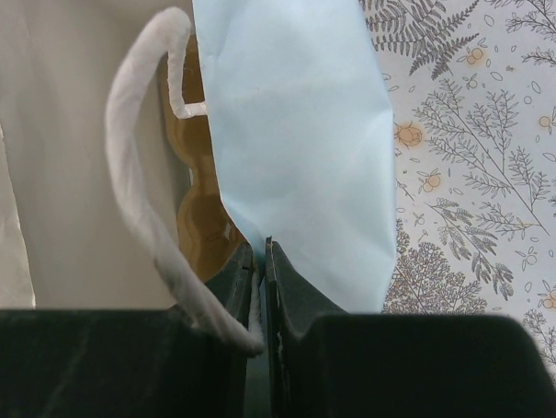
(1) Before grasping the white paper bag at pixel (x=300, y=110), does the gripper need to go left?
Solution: No.
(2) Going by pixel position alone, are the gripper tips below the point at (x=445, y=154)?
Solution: Yes.
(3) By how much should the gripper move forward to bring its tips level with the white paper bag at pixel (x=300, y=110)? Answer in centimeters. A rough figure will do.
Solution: 4 cm.
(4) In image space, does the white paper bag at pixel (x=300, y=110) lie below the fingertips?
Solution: No.
